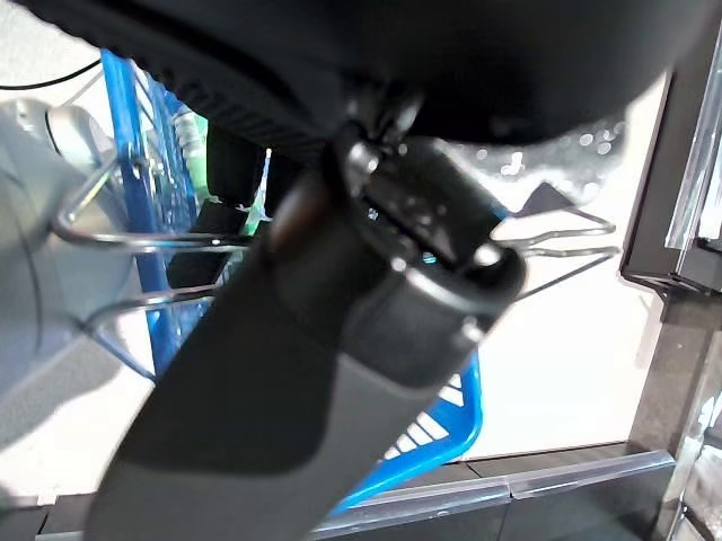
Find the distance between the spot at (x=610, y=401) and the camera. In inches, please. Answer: It's 36.5 inches away.
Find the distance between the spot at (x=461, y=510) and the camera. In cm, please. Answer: Its depth is about 55.8 centimetres.
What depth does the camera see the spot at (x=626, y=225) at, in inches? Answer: Roughly 32.2 inches from the viewpoint.
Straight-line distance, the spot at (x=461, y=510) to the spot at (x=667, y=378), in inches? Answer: I get 32.9 inches.
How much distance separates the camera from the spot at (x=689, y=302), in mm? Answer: It's roughly 940 millimetres from the lens.
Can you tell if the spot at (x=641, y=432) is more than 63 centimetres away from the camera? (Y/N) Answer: Y
